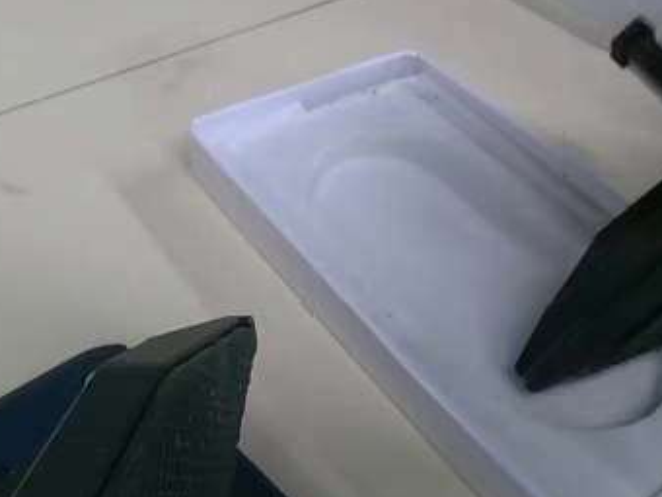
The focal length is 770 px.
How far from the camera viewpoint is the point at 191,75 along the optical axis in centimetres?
29.7

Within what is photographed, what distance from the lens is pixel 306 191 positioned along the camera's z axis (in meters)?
0.247

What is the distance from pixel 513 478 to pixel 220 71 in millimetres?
195

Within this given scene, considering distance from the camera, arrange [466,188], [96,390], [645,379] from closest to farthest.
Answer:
[96,390] → [645,379] → [466,188]

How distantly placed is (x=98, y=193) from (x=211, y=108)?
5.5 centimetres

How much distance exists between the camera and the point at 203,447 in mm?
85

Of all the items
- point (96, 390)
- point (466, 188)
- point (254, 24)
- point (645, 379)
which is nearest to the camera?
point (96, 390)

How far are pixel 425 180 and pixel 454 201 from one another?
0.014 m

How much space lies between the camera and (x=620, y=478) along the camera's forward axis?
0.559 feet

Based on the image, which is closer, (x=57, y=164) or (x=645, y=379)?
(x=645, y=379)

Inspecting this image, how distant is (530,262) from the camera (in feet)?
0.731

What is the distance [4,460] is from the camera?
0.165 m

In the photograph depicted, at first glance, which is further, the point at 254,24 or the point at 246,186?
the point at 254,24

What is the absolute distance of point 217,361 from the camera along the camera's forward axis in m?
0.091

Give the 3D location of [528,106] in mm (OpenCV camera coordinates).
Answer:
(75, -54, 288)

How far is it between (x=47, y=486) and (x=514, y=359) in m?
0.149

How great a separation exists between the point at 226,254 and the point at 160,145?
5.8cm

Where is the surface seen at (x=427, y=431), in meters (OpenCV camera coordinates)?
(0.023, 0.044, 0.182)

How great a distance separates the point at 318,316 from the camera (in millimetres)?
211

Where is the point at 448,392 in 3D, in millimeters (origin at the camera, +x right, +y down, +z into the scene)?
(29, 36, 189)

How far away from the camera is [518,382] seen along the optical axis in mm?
190

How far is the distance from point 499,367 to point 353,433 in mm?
41

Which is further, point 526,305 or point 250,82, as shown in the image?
point 250,82
